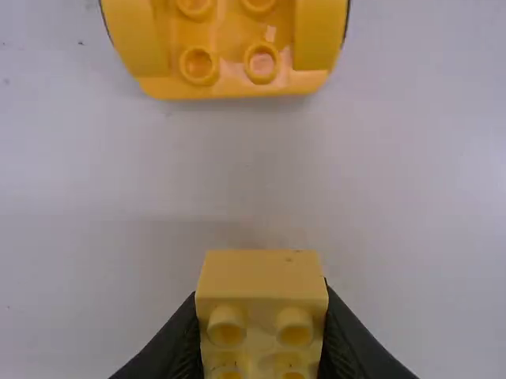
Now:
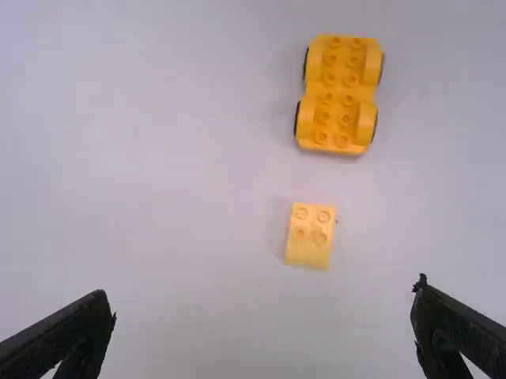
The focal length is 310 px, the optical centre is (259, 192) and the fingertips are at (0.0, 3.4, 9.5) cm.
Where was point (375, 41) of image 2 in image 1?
out of view
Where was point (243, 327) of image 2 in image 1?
out of view
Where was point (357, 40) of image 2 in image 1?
out of view
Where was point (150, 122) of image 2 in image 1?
out of view
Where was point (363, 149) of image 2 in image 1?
[322, 77]
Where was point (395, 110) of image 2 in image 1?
out of view
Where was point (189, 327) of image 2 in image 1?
out of view
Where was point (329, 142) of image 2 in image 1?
[224, 75]
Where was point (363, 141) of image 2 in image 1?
[319, 55]
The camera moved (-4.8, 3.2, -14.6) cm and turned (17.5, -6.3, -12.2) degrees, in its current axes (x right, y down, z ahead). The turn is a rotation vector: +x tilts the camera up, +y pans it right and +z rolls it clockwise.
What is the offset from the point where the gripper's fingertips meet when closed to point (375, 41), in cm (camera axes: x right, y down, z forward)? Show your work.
Same point in image 1: out of view, so can't triangulate
Estimated depth ≈ 23.7 cm
Right of the camera ≈ 8.9 cm
Down from the camera ≈ -11.7 cm
Offset = (right, down, depth) - fingertips = (8.9, -11.7, 23.7) - (0.0, 3.4, 9.5) = (8.9, -15.1, 14.2) cm
Between the fingers? no
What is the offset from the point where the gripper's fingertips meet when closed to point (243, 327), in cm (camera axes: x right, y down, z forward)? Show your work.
Same point in image 1: out of view, so can't triangulate
Estimated depth ≈ 23.9 cm
Right of the camera = (x - centre x) · depth / focal length = (243 - 259) · 23.9 / 310 = -1.2 cm
Down from the camera = (y - centre y) · depth / focal length = (327 - 192) · 23.9 / 310 = 10.4 cm
Offset = (right, down, depth) - fingertips = (-1.2, 10.4, 23.9) - (0.0, 3.4, 9.5) = (-1.2, 7.0, 14.4) cm
Between the fingers? no
